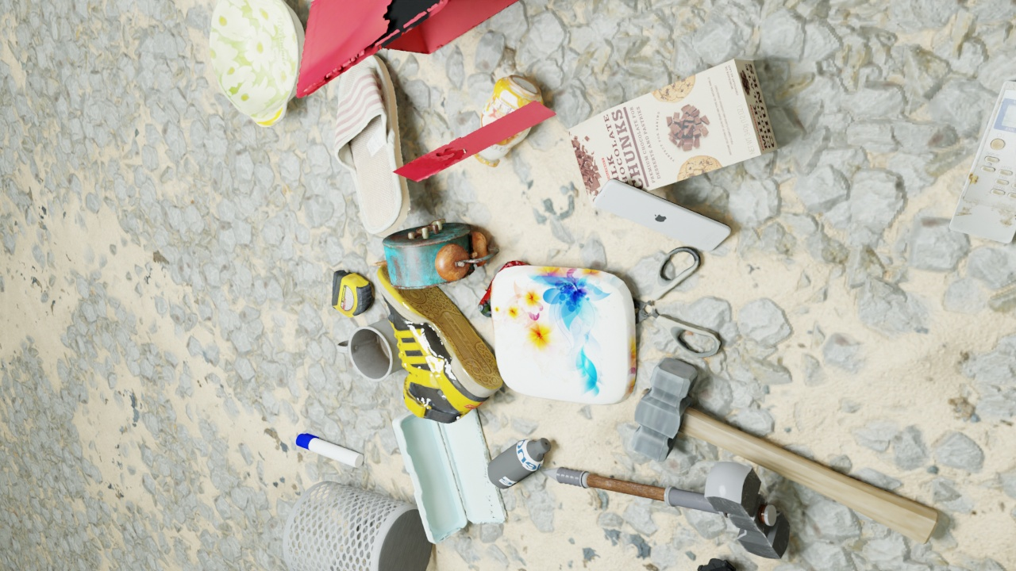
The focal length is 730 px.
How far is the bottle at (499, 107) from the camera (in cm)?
88.0
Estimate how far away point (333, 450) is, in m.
1.23
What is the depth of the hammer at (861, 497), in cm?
80.8
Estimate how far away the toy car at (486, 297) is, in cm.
95.2
